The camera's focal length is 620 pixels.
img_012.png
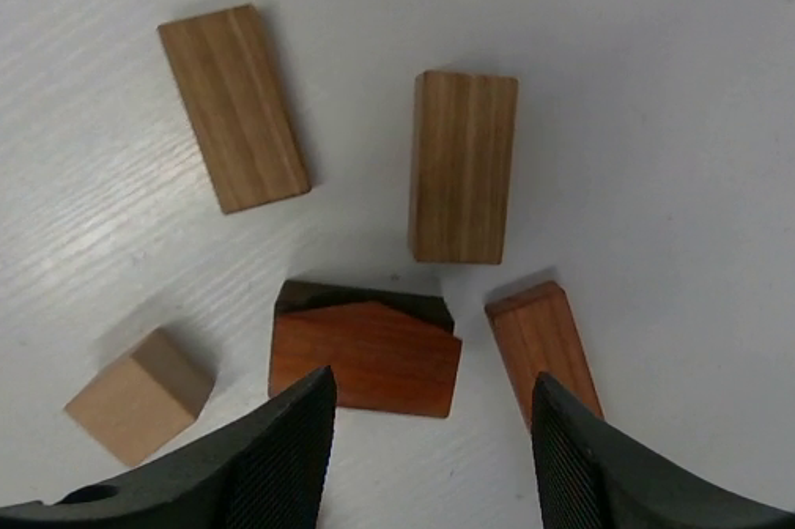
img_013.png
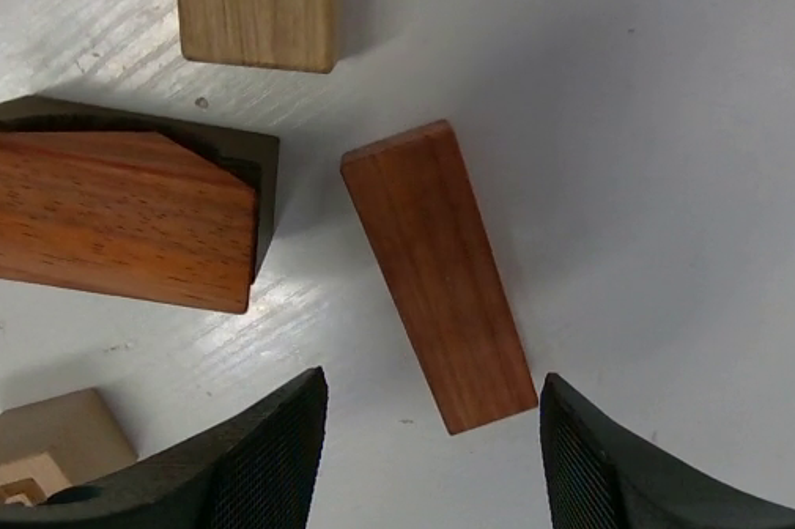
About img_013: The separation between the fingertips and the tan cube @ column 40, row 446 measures 10.9cm.
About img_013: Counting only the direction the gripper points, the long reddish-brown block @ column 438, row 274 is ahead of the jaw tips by 3.0cm.
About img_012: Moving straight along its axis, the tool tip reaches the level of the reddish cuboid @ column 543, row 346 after 5.5cm.
